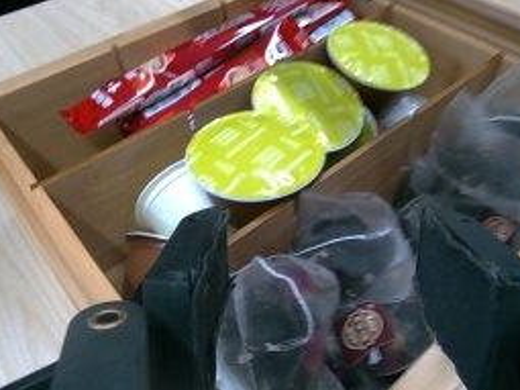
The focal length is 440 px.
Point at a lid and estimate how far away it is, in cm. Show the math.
Location: (257, 152)
Edge pixels: (186, 156), (325, 156)
Size in the image = 325 − 186 = 139 px
Actual size ≈ 5.2 cm
Distance = focal length × actual size ÷ size in the image = 440 × 5.2 ÷ 139 = 16.5 cm
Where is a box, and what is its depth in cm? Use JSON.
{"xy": [74, 178], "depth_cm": 17.3}
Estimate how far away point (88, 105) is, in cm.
20.0
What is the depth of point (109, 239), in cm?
20.2
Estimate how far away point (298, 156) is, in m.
0.166
